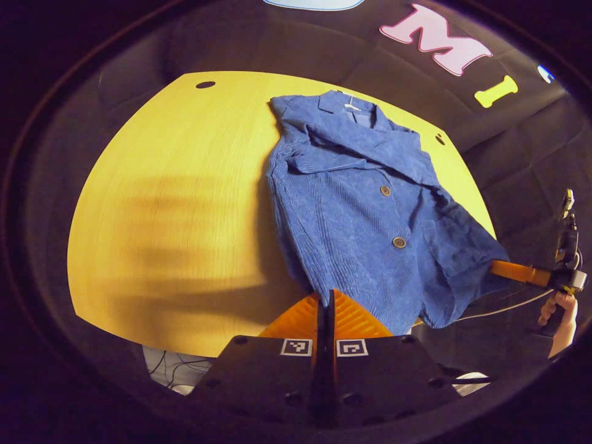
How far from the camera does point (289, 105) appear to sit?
1.091ft

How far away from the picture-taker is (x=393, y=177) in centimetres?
33.9

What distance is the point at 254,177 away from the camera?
28.4 centimetres

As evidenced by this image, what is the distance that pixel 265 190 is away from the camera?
28.0 cm

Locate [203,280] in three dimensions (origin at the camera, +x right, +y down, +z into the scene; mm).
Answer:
(-113, 78, 208)

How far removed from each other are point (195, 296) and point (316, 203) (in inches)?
8.28

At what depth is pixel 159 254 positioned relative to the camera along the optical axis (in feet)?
0.68

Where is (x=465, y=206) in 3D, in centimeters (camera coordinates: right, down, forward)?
(49.2, -5.6, 42.2)

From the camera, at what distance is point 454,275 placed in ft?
0.83

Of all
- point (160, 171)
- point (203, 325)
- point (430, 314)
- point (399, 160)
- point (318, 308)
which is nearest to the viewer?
point (318, 308)

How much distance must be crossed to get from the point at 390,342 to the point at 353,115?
543mm

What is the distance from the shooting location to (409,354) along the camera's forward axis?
5.3 cm

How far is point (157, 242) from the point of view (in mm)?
212

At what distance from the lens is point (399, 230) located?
275 mm

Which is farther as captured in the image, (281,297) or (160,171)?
(160,171)

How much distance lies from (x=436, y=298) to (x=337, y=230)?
0.692ft

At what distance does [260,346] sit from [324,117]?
1.394 feet

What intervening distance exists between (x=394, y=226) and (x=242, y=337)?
27.4 centimetres

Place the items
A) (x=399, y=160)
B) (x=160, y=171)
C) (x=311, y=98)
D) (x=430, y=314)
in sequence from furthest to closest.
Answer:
(x=311, y=98) → (x=399, y=160) → (x=160, y=171) → (x=430, y=314)

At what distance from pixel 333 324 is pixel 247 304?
5.78 inches

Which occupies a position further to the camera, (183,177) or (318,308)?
(183,177)

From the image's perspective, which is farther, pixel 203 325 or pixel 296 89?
pixel 296 89

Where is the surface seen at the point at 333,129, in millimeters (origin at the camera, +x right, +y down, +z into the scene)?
(62, -192, 320)
